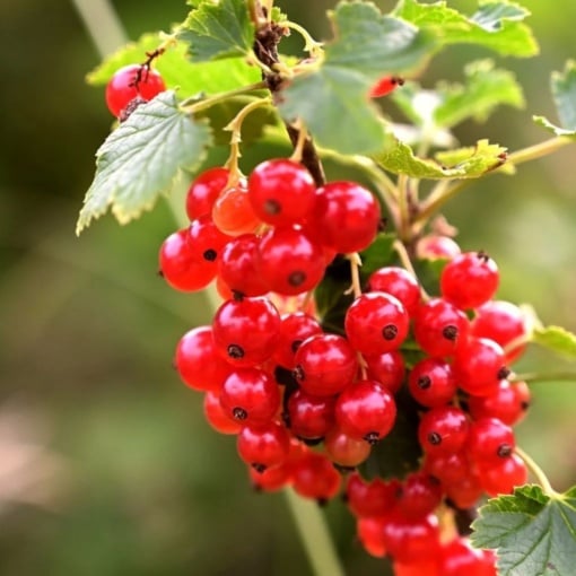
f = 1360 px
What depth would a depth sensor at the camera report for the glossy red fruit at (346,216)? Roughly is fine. Its depth is about 17 cm.
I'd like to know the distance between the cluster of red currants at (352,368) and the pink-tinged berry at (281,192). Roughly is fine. Best guess: 3 cm.
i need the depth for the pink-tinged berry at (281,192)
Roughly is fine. It's 17 cm away.
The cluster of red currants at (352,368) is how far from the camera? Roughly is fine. That's 18 cm.
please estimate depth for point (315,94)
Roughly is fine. It's about 16 cm away.
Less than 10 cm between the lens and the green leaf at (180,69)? No.
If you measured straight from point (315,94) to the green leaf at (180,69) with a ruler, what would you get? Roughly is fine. roughly 6 cm
